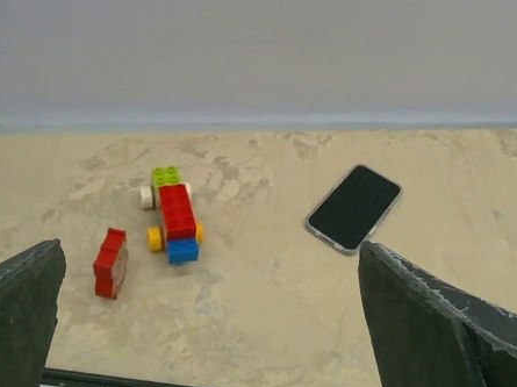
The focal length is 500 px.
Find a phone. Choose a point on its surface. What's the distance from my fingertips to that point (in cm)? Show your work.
Where the fingertips would meet: pixel (210, 253), depth ≈ 14.8 cm
Phone: pixel (347, 214), depth ≈ 64.2 cm
Ahead = object depth - fingertip depth = 64.2 - 14.8 = 49.4 cm
Right of the fingertips ≈ 14.9 cm
Down from the fingertips ≈ 3.1 cm
Straight-line distance = √(ahead² + right² + down²) = √(49.4² + 14.9² + 3.1²) = 51.7 cm
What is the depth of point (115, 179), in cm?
64.5
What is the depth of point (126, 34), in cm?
63.3
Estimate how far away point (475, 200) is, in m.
0.700
